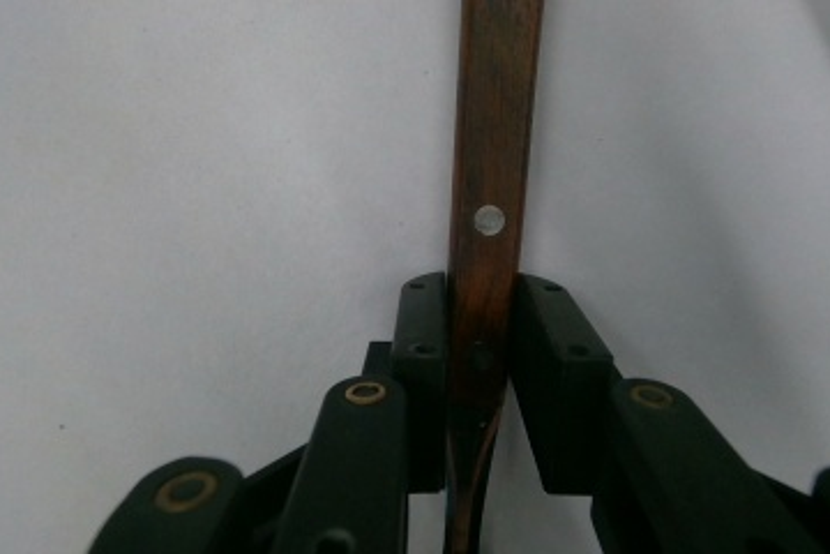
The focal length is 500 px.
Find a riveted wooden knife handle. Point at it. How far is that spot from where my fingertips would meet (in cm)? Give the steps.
Where the fingertips would meet: at (467, 306), depth ≈ 11.2 cm
Riveted wooden knife handle: at (506, 128), depth ≈ 8.0 cm
Forward = object depth - fingertip depth = 8.0 - 11.2 = -3.2 cm
Right of the fingertips ≈ 0.4 cm
Down from the fingertips ≈ -3.0 cm
Straight-line distance = √(forward² + right² + down²) = √((-3.2)² + 0.4² + (-3.0)²) = 4.4 cm
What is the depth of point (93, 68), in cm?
10.1
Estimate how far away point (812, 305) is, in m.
0.108
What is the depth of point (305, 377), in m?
0.106
